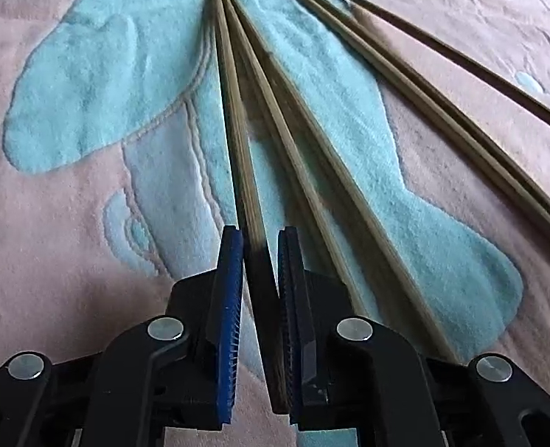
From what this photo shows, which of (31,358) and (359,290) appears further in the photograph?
(359,290)

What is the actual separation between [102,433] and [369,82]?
8.12 inches

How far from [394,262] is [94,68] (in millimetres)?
163

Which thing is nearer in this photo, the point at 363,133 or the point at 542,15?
the point at 363,133

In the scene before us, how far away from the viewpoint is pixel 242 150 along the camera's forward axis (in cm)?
16.4

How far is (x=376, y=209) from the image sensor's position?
179 millimetres

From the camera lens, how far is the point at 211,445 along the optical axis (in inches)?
4.89

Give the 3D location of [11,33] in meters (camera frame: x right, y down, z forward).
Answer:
(-0.147, -0.098, 0.205)

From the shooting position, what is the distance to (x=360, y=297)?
0.516ft

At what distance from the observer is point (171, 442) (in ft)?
0.40

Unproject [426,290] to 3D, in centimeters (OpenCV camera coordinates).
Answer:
(5.5, 2.7, 16.1)

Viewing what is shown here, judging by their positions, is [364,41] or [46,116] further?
[364,41]

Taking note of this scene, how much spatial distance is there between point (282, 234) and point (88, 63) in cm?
14.7

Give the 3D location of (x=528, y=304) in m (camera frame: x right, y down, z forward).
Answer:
(0.100, 0.037, 0.162)

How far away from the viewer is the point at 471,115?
21.7 centimetres

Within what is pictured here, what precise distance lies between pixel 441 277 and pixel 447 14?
0.657ft

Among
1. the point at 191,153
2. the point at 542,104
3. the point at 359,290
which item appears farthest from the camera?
the point at 542,104

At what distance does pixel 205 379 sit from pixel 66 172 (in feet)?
0.40

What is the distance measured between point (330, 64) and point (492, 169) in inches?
3.85

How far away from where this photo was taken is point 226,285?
99 mm

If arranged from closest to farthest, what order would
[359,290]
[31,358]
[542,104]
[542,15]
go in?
[31,358] → [359,290] → [542,104] → [542,15]

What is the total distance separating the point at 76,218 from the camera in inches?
6.18

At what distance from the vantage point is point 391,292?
0.523ft
